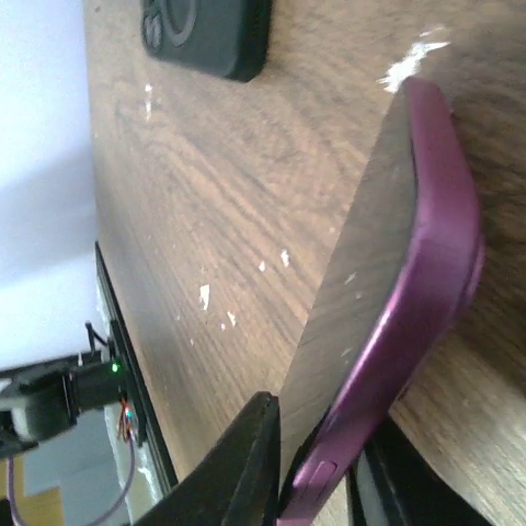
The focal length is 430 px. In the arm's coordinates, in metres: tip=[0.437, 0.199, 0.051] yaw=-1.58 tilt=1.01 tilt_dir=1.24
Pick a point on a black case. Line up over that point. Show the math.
Black case: pixel (217, 37)
Where the gripper would land: (426, 379)
Offset right in the image: about -0.103 m
Offset up in the image: about 0.112 m
Image right, in the arm's axes = (cos(yaw), sin(yaw)) = (cos(-1.58), sin(-1.58)) = (-0.009, -1.000)
Image up, in the arm's axes = (-sin(yaw), cos(yaw)) = (1.000, -0.009)
Move = offset right * image right + offset up * image up = -0.103 * (-0.009, -1.000) + 0.112 * (1.000, -0.009) = (0.113, 0.102) m
New position = tip + move = (0.437, 0.199) + (0.113, 0.102) = (0.550, 0.301) m
Distance to move = sqrt(0.113^2 + 0.102^2) = 0.152 m
Lined up before moving (within 0.02 m)? 0.152 >= 0.02, so no
